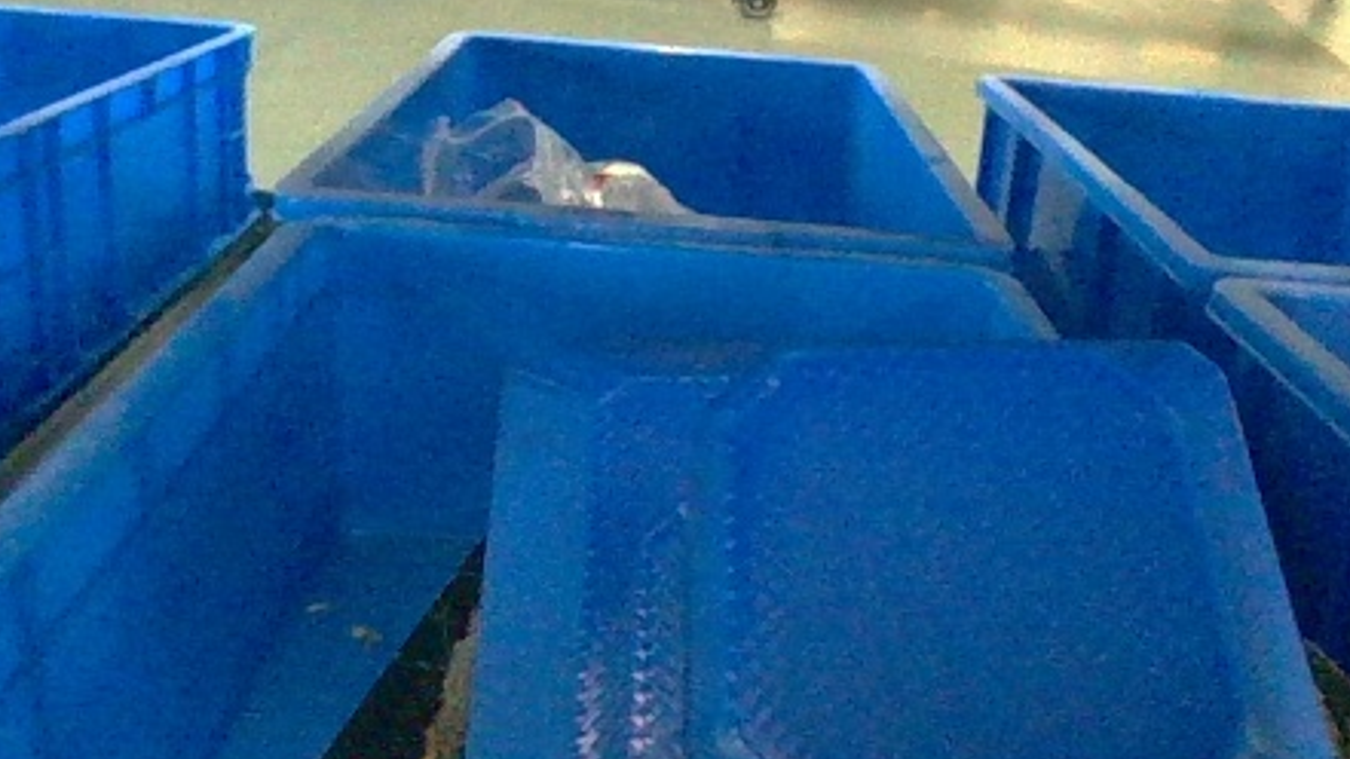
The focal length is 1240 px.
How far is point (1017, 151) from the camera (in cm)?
89.9
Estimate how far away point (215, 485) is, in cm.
42.2
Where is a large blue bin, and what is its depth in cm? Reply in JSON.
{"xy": [895, 690], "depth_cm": 6.4}
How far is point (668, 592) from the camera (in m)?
0.066
